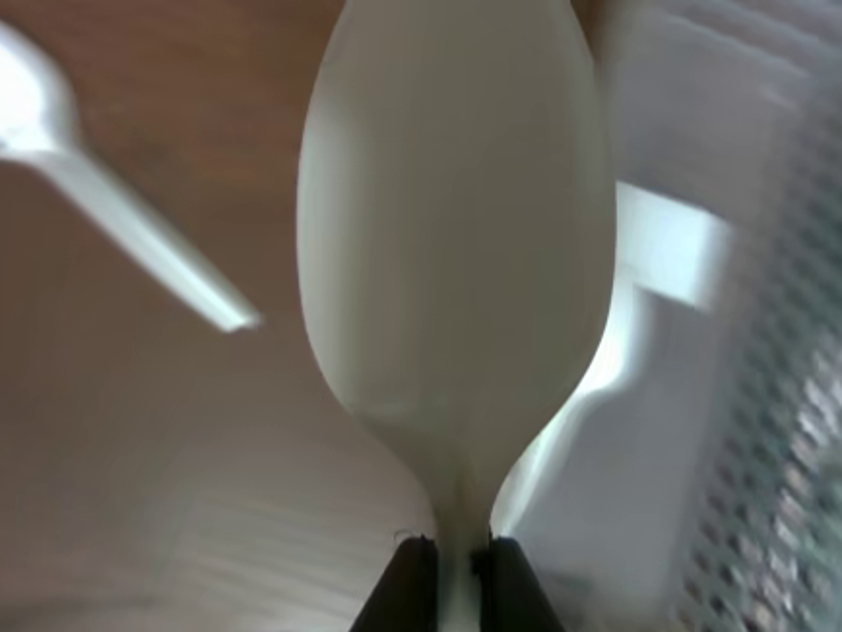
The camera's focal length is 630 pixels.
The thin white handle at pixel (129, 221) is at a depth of 0.263 m.
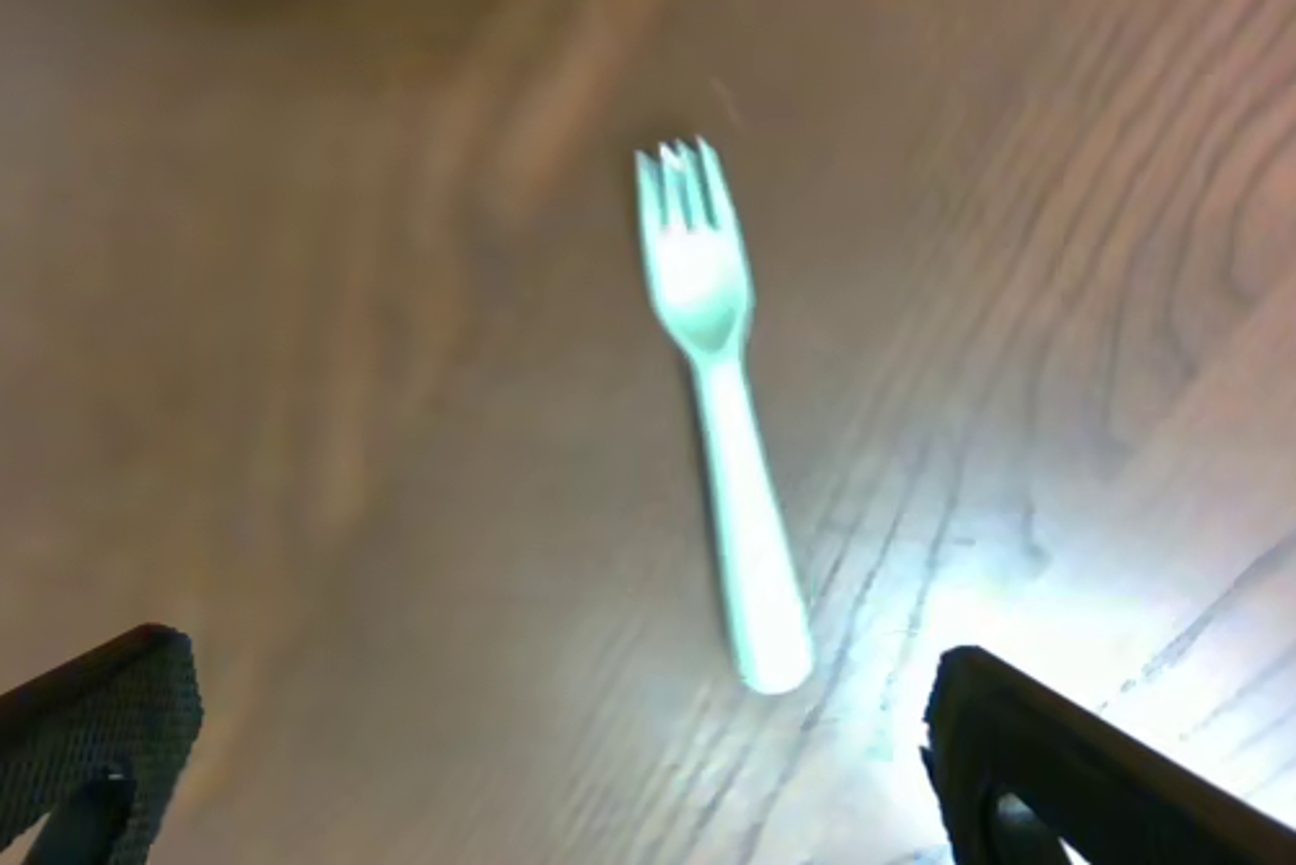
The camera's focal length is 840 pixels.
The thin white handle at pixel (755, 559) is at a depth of 0.245 m.
